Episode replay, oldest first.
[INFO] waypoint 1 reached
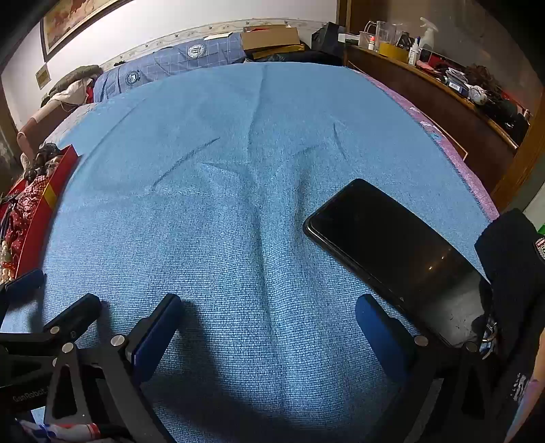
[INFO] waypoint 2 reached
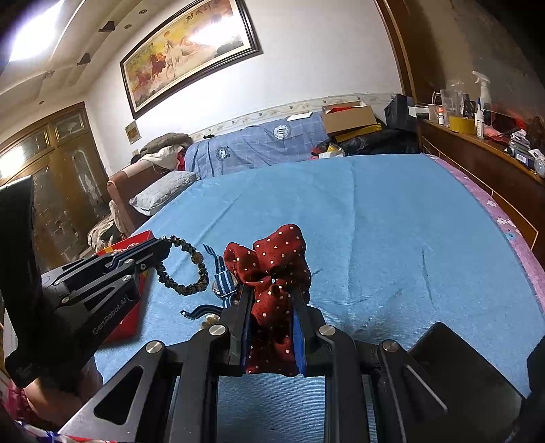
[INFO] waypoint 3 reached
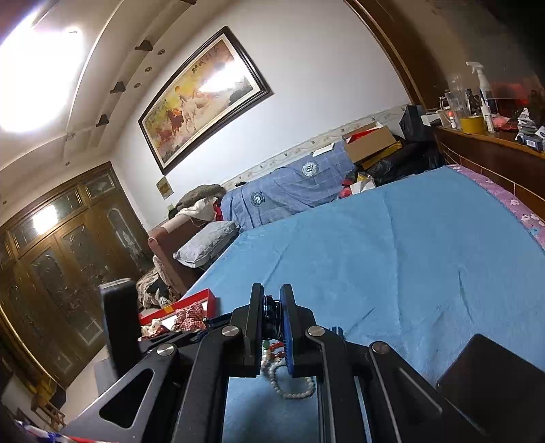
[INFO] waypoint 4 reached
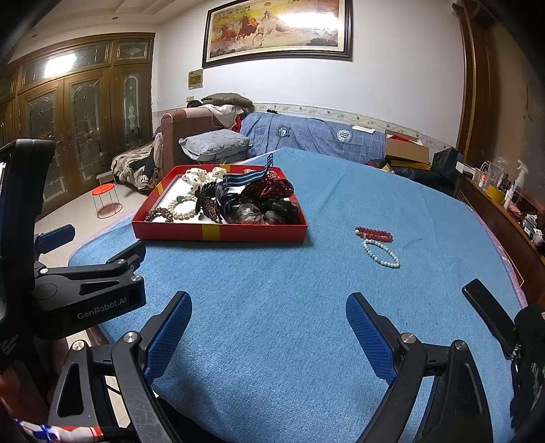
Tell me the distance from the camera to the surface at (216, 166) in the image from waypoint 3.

231 centimeters

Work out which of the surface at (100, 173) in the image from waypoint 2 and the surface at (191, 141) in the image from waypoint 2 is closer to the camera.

The surface at (191, 141) in the image from waypoint 2

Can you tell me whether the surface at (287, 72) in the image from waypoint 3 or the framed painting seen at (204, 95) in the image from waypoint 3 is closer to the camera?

The surface at (287, 72) in the image from waypoint 3

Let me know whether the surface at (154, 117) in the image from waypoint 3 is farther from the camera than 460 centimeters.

Nope

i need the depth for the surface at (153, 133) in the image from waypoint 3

241 centimeters

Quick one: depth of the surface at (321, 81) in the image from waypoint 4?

162 centimeters

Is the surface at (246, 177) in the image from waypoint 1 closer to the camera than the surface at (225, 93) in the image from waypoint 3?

Yep

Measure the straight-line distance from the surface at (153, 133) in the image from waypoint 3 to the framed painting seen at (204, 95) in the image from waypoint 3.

110 centimeters

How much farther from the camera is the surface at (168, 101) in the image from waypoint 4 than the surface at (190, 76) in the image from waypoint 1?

227 centimeters

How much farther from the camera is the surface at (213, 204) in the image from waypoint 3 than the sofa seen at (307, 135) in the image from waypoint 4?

56 centimeters

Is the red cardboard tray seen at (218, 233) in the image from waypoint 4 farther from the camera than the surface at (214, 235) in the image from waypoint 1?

Yep

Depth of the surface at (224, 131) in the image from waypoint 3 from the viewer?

204 centimeters

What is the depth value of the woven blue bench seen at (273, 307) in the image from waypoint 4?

21 centimeters

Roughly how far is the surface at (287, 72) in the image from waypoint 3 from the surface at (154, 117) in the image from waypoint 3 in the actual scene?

193 centimeters

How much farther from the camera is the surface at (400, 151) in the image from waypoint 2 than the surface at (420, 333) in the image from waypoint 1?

95 centimeters

